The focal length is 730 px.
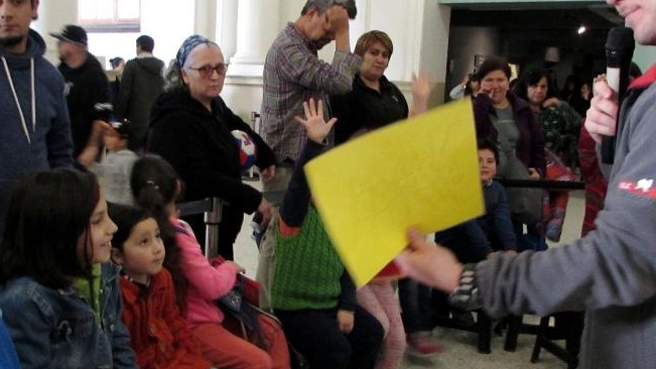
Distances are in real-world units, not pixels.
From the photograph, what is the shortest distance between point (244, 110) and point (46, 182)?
7287mm

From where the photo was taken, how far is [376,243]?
4.12 ft

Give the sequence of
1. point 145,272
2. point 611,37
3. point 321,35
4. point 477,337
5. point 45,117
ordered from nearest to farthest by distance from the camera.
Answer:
1. point 611,37
2. point 145,272
3. point 45,117
4. point 321,35
5. point 477,337

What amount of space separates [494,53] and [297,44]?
706 cm

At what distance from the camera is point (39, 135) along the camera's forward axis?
7.94 ft

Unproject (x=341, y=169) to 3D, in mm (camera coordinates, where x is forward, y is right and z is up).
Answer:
(1211, 21, 24)

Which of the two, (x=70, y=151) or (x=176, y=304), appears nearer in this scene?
(x=176, y=304)

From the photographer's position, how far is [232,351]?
7.41 feet

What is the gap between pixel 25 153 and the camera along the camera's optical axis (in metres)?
2.33

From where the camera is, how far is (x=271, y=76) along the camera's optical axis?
329cm

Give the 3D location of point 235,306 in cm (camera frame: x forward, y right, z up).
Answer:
(238, -30, -40)

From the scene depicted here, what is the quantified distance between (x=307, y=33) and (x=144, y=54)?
169 inches

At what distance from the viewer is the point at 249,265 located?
4.97 m

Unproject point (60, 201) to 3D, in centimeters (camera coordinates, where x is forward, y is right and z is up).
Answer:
(171, -64, -4)

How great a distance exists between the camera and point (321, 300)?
2675 millimetres

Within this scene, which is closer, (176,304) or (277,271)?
(176,304)

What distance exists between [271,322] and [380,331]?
0.51 m

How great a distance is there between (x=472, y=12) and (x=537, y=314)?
27.3ft

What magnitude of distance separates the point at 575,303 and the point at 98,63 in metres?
3.88

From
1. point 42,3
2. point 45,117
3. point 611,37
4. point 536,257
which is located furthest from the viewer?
point 42,3

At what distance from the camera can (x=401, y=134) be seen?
124cm

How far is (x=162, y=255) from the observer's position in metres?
2.06
